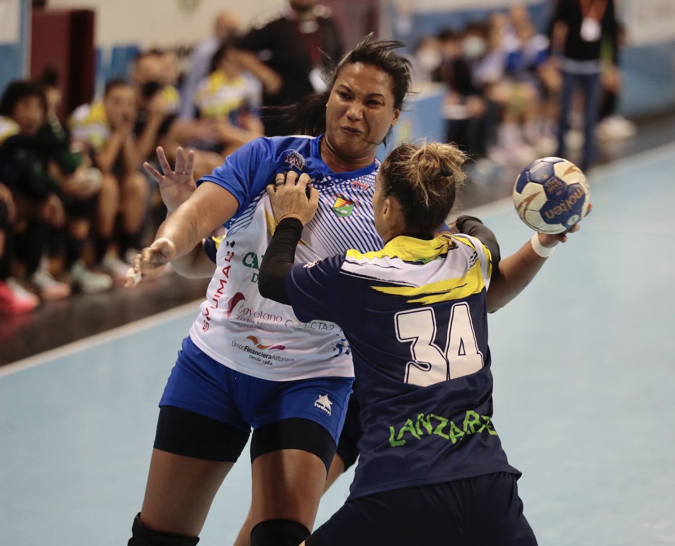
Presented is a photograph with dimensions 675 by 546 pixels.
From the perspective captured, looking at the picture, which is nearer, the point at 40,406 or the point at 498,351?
the point at 40,406

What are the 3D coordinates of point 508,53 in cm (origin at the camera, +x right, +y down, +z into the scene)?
(215, -275, 2473)

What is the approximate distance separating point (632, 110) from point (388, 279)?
27.5m

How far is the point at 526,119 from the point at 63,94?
1024cm

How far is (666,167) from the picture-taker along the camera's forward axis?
77.6ft

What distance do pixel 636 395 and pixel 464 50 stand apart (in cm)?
1395

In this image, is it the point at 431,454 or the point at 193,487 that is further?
the point at 193,487

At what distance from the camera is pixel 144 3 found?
19.1m

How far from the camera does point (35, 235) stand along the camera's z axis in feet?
41.6

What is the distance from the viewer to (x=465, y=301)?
4.70 m

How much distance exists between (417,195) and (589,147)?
18664 millimetres

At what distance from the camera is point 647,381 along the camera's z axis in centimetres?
1027

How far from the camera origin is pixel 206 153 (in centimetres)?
1522

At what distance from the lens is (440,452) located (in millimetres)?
4391

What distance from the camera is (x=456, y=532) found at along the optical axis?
4344 millimetres

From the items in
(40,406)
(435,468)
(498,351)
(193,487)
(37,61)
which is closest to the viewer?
(435,468)

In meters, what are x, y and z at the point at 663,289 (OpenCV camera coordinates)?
(2.28, 0.12, 13.83)

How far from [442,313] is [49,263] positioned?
9260mm

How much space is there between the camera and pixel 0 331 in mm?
11344

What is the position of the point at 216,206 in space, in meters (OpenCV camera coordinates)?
(-0.33, -0.18, 5.45)

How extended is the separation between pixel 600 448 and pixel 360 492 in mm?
4396

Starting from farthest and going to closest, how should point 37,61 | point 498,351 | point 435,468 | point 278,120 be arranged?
1. point 37,61
2. point 498,351
3. point 278,120
4. point 435,468

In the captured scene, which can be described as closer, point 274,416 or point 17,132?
point 274,416
